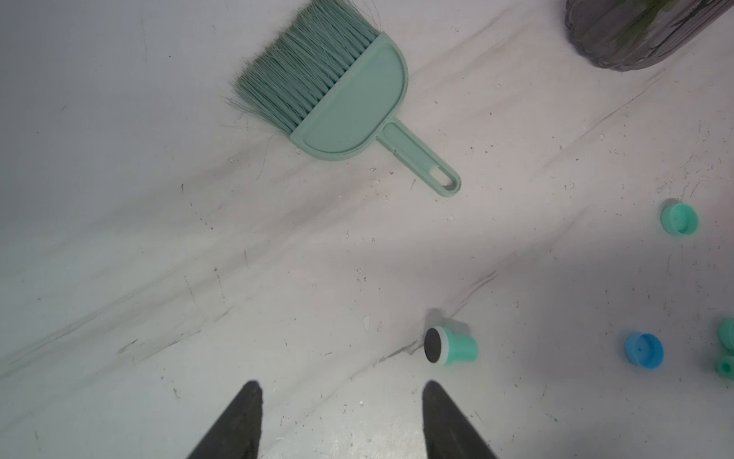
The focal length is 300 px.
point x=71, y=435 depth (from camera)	20.4cm
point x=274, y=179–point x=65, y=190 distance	16.2cm
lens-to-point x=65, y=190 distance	22.2cm
